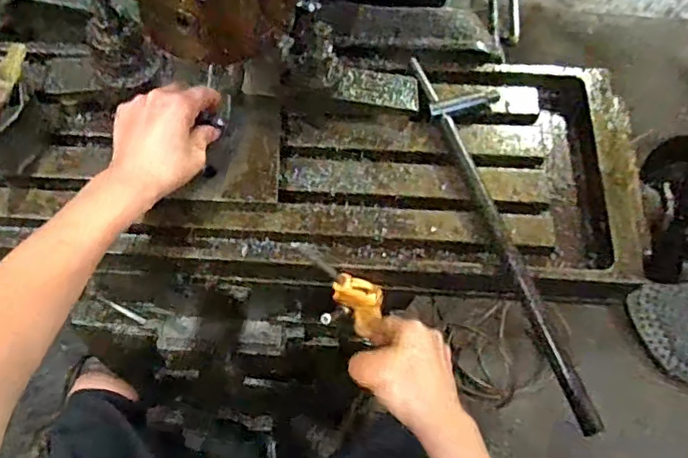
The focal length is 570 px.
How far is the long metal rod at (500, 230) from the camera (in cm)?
51.8
